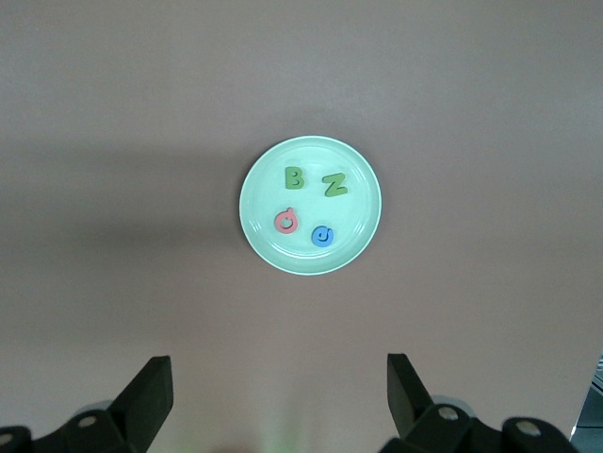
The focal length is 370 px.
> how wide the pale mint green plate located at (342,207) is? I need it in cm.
~19.8 centimetres
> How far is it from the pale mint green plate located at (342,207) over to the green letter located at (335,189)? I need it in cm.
~2.9 centimetres
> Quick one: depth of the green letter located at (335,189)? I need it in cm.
~52.1 centimetres
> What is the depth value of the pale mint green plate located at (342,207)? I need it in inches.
~20.9 inches
